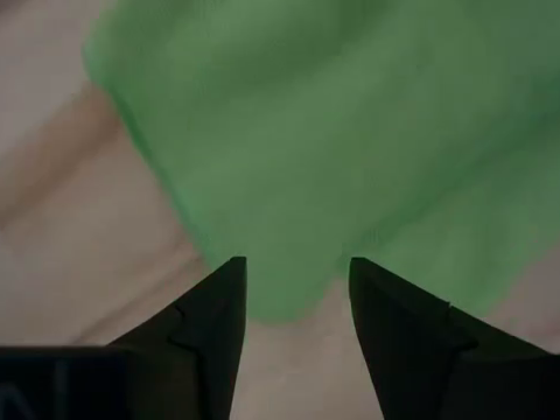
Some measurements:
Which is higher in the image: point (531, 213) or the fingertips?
point (531, 213)
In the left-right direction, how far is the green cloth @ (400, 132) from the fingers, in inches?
1.9 right
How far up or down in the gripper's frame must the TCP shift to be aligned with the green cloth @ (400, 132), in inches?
1.2 up
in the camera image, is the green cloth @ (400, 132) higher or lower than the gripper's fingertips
higher
